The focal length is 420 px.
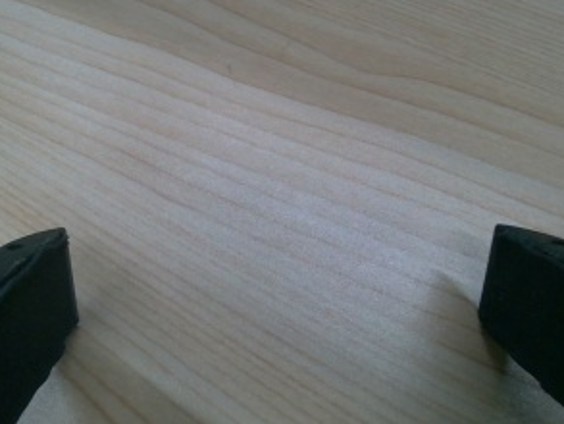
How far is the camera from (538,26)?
148 millimetres

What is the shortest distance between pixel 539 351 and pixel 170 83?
0.111 metres

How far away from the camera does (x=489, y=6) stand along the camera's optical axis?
0.150 meters

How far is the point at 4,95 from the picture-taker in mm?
118

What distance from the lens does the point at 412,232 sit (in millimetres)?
110

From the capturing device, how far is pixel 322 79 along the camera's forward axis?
130 mm

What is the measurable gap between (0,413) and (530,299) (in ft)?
0.289

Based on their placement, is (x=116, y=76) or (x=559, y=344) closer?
(x=559, y=344)

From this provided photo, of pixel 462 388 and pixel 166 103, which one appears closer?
pixel 462 388

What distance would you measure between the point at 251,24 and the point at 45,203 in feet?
0.284

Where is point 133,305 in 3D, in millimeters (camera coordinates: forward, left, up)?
(95, 35, -22)

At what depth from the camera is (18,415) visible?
0.205 ft

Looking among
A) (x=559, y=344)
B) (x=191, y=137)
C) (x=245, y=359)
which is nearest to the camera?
(x=559, y=344)

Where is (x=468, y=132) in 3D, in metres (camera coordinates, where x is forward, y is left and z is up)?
(0.126, -0.053, 0.023)

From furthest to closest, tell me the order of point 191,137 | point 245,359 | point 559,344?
1. point 191,137
2. point 245,359
3. point 559,344

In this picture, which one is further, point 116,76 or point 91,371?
point 116,76

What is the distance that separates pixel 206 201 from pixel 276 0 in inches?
3.17

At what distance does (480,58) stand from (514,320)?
9.2 centimetres

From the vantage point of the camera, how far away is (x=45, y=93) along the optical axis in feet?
0.391

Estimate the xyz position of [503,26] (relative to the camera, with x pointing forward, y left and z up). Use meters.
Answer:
(0.147, -0.073, 0.062)

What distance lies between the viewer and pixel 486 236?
4.39 inches

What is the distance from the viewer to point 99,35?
0.431 ft

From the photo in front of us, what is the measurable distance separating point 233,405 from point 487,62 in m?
0.126
